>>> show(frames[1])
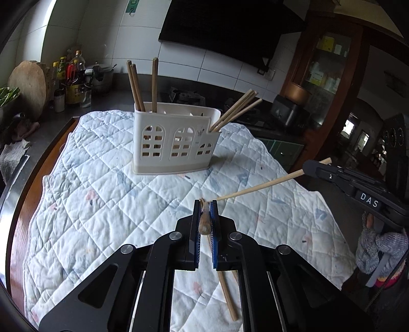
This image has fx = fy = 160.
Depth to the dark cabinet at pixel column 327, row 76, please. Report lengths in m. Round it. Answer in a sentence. The dark cabinet at pixel column 327, row 76 sits about 0.90 m away.
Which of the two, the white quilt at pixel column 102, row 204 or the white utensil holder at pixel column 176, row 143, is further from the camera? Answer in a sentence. The white utensil holder sits farther back.
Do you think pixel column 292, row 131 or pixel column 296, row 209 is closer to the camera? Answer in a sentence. Pretty sure it's pixel column 296, row 209.
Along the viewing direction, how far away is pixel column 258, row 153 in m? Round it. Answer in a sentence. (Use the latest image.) It's roughly 0.57 m from the lens.
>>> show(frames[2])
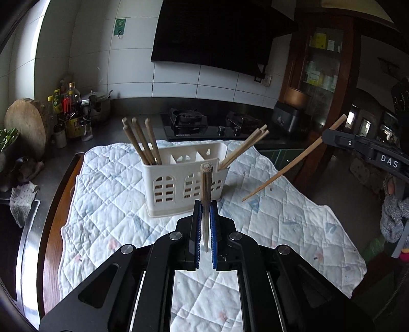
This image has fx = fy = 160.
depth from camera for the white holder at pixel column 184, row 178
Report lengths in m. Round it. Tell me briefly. Maybe 0.30 m.
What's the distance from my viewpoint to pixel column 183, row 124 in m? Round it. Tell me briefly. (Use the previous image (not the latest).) 0.29 m from the camera.
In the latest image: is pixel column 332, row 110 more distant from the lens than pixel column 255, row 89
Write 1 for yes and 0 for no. 0
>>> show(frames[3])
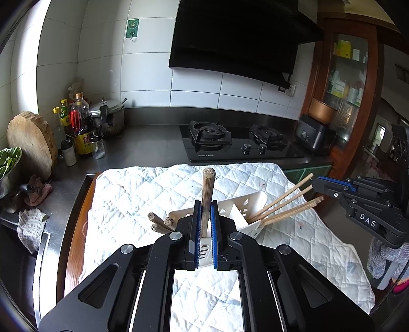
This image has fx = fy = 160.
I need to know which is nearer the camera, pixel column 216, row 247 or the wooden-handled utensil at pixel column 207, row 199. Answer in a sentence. Pixel column 216, row 247 is the nearer one.
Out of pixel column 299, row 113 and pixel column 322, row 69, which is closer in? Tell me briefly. Pixel column 322, row 69.
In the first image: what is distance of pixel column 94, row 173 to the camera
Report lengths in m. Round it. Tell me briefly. Approximately 0.28 m.
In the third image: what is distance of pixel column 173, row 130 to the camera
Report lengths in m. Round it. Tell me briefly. Close to 0.93 m.
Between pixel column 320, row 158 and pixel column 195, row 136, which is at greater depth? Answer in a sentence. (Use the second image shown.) It's pixel column 320, row 158.
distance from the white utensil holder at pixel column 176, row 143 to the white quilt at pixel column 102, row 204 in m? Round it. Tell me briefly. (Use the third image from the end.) Best guess: 0.19 m.
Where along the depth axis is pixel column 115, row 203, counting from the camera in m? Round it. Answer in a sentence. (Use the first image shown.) That's 0.25 m.
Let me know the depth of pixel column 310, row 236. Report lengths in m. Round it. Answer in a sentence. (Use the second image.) Pixel column 310, row 236 sits about 0.33 m away.
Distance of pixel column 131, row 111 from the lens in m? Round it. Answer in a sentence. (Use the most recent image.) It's about 0.88 m away.
